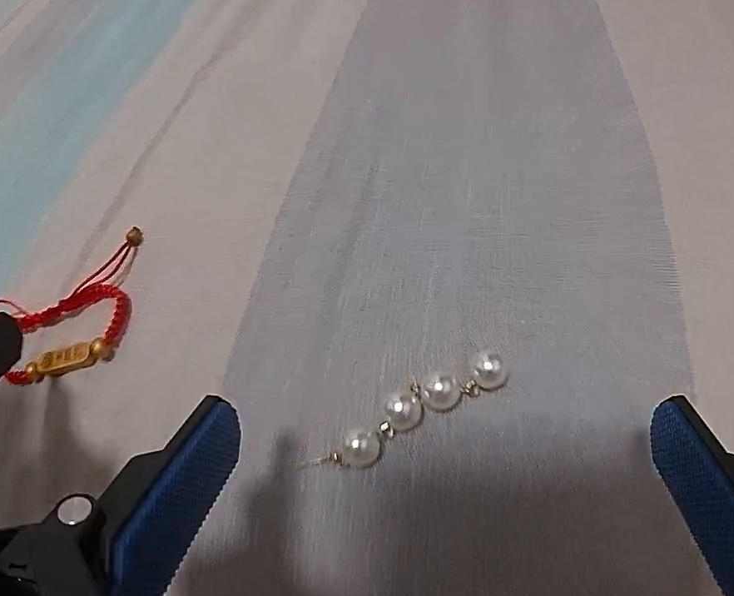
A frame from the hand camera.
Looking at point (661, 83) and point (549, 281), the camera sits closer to point (549, 281).
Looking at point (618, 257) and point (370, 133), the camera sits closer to point (618, 257).
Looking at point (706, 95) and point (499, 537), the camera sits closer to point (499, 537).
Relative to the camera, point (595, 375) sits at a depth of 14 cm.
